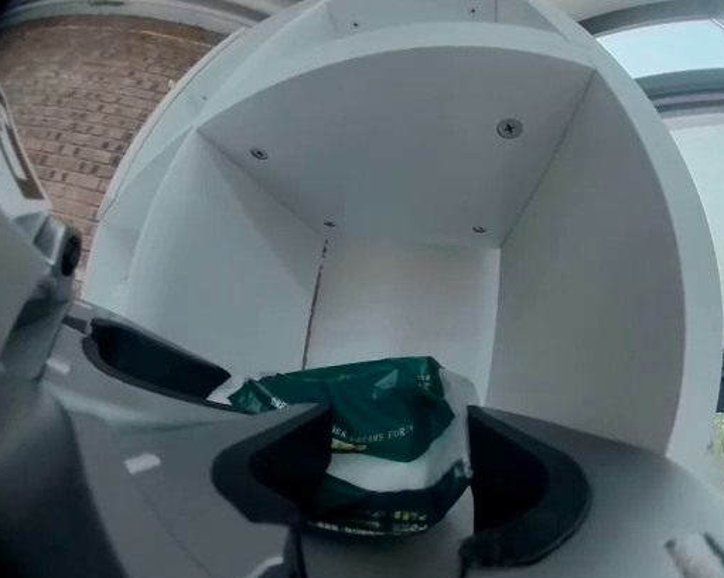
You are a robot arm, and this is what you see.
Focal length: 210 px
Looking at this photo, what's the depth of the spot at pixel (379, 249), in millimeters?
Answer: 296
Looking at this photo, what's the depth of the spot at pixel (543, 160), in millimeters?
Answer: 96
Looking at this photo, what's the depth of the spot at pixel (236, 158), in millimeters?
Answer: 163
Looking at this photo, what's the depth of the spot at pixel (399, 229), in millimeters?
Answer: 249
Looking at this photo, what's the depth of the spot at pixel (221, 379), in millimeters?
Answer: 124
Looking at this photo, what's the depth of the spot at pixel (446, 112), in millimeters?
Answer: 94
